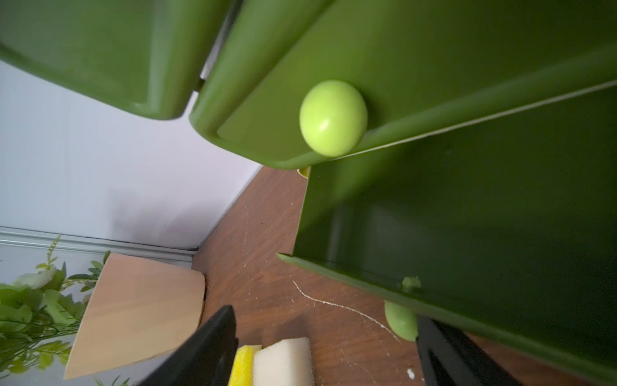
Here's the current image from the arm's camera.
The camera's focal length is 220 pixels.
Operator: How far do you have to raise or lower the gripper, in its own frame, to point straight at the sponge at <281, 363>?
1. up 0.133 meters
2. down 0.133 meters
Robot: 2. down 0.133 meters
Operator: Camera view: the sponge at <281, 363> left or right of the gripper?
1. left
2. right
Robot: 1. left
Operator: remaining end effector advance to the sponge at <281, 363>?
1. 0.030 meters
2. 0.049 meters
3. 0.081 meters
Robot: 2. 0.049 meters
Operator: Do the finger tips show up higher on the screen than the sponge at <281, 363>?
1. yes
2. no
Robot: 1. yes
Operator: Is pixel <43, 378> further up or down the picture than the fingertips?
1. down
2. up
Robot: 1. down
